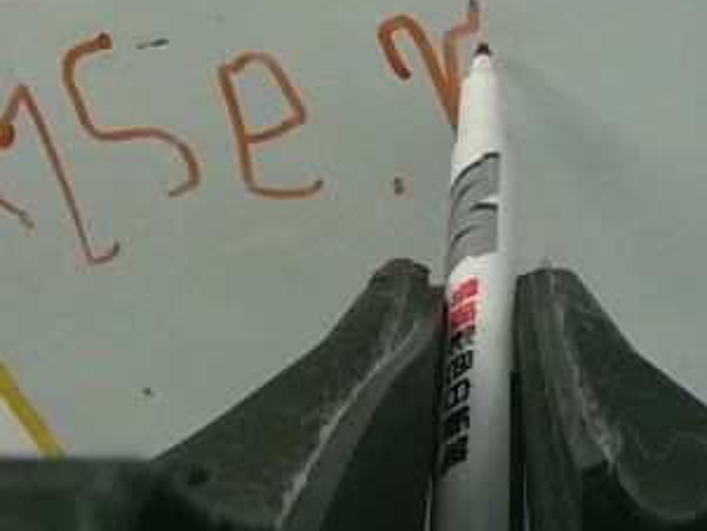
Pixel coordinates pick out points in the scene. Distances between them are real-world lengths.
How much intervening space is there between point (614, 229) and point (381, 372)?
0.424 feet

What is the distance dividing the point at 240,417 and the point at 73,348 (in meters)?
0.20

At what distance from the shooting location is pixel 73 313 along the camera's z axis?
0.28 metres

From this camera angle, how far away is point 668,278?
8.64 inches

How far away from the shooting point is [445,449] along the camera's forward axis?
0.11 meters

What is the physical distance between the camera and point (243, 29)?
0.21 metres

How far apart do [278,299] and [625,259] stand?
86 mm

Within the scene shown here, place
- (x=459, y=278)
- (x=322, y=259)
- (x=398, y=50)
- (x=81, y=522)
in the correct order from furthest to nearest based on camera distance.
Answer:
(x=322, y=259), (x=398, y=50), (x=459, y=278), (x=81, y=522)

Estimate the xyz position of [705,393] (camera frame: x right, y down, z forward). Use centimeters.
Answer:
(8.4, 3.0, 23.7)

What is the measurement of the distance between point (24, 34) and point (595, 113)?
124 mm

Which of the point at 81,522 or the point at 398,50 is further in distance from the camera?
the point at 398,50

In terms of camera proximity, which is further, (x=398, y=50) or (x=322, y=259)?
(x=322, y=259)

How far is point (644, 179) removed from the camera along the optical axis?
20.6 cm

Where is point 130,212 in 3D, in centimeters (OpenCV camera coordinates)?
(-5.2, -1.3, 25.1)

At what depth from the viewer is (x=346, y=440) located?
8.3 centimetres

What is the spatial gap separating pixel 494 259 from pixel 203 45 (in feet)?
0.34

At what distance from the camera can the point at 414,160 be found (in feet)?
0.72

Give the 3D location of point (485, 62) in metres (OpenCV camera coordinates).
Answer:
(0.025, -0.039, 0.190)

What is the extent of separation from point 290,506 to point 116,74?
17.9 centimetres

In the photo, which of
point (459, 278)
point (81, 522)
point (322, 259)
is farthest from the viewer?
point (322, 259)

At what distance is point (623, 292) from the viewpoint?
0.739ft

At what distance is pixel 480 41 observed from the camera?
19.8 cm
